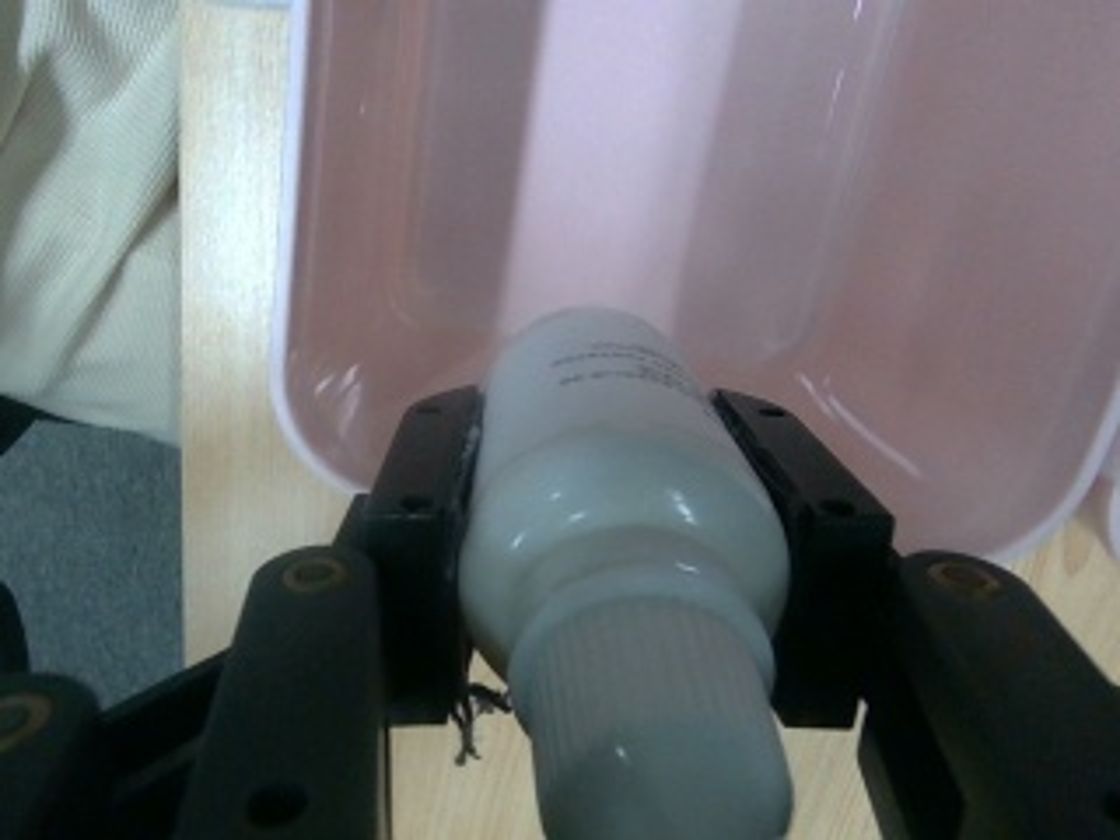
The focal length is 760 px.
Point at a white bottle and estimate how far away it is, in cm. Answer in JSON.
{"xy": [624, 551], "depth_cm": 6.8}
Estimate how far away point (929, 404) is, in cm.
19.9
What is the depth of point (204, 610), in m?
0.301
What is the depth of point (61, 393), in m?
0.323
